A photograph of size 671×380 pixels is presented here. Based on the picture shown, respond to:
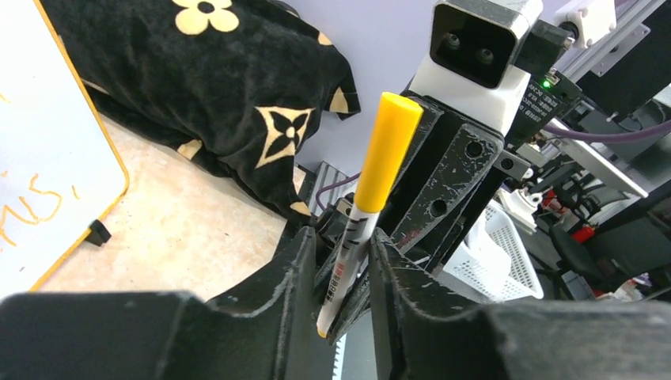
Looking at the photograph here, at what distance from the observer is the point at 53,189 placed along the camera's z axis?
14.28 inches

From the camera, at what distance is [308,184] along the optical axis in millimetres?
808

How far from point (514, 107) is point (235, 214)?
51.2cm

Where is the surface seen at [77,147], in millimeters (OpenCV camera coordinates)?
(-304, -49, 390)

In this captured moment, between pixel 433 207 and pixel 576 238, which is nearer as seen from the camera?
pixel 433 207

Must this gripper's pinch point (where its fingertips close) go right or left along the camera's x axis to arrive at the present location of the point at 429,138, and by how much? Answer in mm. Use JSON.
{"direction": "right", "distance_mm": 46}

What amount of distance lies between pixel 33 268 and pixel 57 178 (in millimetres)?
95

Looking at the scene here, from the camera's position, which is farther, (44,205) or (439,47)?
(44,205)

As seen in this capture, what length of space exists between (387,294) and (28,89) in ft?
1.389

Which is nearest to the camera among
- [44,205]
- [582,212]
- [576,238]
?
[44,205]

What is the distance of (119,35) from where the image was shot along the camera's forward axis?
51.4 centimetres

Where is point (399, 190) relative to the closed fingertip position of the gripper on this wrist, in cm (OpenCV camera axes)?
(3.0, -1.9, 2.8)

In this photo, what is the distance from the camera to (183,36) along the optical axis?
53.7 centimetres

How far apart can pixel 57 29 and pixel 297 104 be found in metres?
0.371

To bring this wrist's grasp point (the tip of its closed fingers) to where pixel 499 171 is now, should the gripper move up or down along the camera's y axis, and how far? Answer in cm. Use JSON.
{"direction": "up", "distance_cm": 2.9}

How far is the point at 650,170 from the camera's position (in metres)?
4.573

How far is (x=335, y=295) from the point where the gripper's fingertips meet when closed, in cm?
2.8

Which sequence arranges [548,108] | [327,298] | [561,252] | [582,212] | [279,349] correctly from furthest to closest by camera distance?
[582,212] > [561,252] > [548,108] > [327,298] > [279,349]

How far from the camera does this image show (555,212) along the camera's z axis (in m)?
4.477

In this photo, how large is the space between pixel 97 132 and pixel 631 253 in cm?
409.5

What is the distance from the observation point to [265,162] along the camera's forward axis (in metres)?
0.609

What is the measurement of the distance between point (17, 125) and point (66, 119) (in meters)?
0.055

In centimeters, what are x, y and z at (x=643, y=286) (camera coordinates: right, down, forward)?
(291.4, 93.3, 325.3)

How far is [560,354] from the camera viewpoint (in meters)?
0.030

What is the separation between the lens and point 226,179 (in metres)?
0.647

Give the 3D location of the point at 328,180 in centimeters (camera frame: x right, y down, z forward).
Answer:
(-3.0, -2.5, 85.0)

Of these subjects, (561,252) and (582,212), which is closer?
(561,252)
